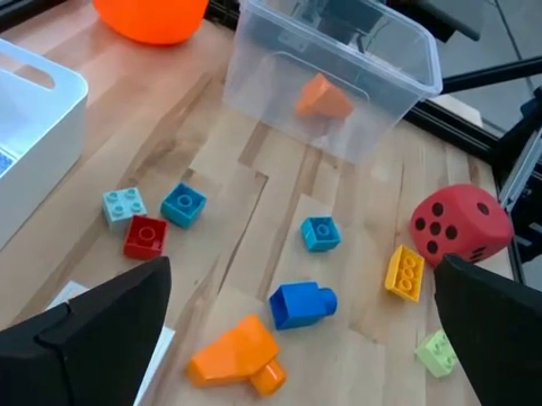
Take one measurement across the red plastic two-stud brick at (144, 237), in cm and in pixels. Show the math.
Real size ≈ 3.2 cm
Opposite edges: (127, 234), (163, 242)
Size in the image = √((163 - 127)² + (242 - 234)²) = 37 px
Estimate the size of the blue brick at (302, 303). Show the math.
Real size ≈ 6.2 cm
Opposite edges: (271, 309), (336, 298)
Size in the image = √((336 - 271)² + (309 - 298)²) = 66 px
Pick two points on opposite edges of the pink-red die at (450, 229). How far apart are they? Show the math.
Real size ≈ 10.5 cm
Opposite edges: (417, 246), (499, 205)
Size in the image = √((499 - 417)² + (246 - 205)²) = 92 px
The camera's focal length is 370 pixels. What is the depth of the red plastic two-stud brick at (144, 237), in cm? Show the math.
Distance from the camera = focal length · real size / size in the image = 370 · 3.2 / 37 = 32.0 cm
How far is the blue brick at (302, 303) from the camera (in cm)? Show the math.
Distance from the camera = focal length · real size / size in the image = 370 · 6.2 / 66 = 34.8 cm
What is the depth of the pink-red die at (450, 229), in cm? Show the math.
Distance from the camera = focal length · real size / size in the image = 370 · 10.5 / 92 = 42.2 cm
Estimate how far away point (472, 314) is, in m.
0.087
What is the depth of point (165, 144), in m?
0.417
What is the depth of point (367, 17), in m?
0.533
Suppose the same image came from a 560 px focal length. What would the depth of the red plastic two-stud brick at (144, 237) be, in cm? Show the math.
Distance from the camera = focal length · real size / size in the image = 560 · 3.2 / 37 = 48.4 cm
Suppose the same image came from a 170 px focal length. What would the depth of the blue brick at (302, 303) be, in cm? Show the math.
Distance from the camera = focal length · real size / size in the image = 170 · 6.2 / 66 = 16.0 cm
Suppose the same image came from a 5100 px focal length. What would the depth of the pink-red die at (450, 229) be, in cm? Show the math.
Distance from the camera = focal length · real size / size in the image = 5100 · 10.5 / 92 = 582.1 cm
